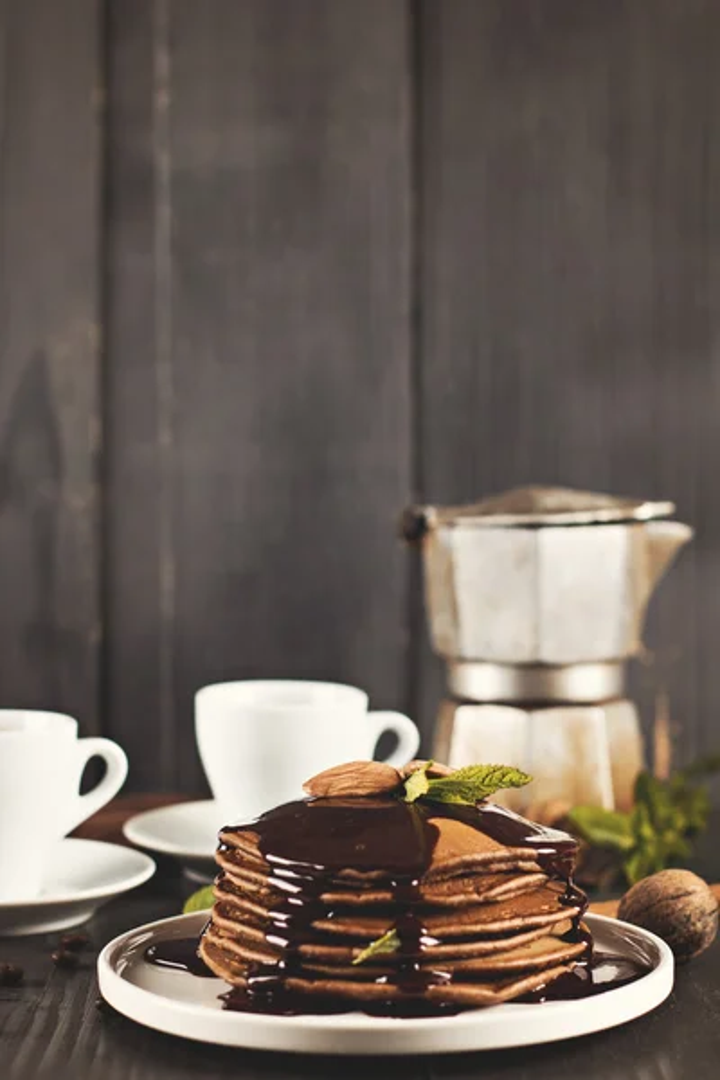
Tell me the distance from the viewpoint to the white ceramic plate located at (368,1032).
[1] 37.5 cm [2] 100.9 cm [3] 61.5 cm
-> 3
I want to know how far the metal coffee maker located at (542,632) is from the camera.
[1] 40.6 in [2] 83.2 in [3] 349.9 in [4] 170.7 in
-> 1
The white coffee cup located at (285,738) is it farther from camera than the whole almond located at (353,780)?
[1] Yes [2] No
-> 1
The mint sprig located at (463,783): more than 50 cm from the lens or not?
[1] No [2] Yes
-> 2
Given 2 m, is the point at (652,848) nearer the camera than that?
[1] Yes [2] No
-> 1
